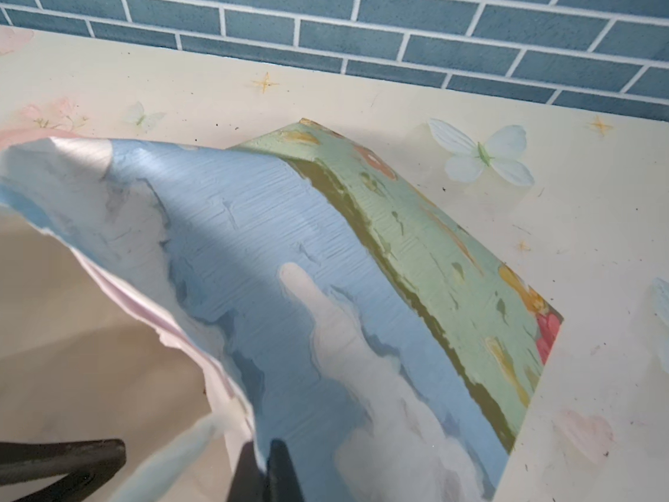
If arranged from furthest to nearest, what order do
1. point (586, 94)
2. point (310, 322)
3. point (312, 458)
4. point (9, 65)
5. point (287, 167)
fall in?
point (586, 94)
point (9, 65)
point (287, 167)
point (310, 322)
point (312, 458)

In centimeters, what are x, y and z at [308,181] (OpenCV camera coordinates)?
(-1.2, -2.7, 16.6)

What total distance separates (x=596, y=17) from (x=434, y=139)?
0.181 meters

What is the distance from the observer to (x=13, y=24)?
45.4 centimetres

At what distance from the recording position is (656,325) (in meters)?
0.395

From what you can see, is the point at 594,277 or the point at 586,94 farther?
the point at 586,94

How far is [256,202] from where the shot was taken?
143mm

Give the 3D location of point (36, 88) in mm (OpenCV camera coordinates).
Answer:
(-337, -172, 389)

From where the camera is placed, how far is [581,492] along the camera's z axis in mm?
321

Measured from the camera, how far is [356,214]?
17.2 centimetres

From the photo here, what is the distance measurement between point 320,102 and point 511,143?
0.673 feet

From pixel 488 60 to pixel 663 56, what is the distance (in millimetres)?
162

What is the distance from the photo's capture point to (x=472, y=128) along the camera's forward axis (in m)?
0.465

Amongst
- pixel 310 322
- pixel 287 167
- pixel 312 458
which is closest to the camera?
pixel 312 458

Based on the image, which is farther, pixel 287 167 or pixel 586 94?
pixel 586 94

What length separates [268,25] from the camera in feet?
1.466

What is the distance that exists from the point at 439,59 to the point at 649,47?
0.640 feet

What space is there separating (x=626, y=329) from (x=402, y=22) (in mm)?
338

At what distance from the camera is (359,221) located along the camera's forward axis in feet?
0.560

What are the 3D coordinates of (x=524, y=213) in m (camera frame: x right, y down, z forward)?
(0.176, -0.035, 0.426)

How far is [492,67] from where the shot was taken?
1.593 ft

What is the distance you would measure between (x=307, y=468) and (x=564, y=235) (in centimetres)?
39.2

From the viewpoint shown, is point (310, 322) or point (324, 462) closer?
point (324, 462)
